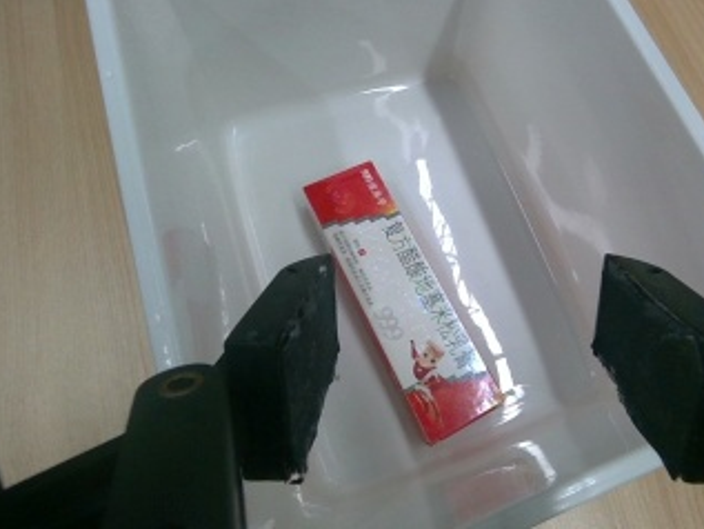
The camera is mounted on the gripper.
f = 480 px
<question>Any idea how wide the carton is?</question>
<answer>3.8 centimetres</answer>
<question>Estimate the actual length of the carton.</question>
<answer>14.2 centimetres</answer>
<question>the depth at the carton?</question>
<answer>23.5 centimetres</answer>
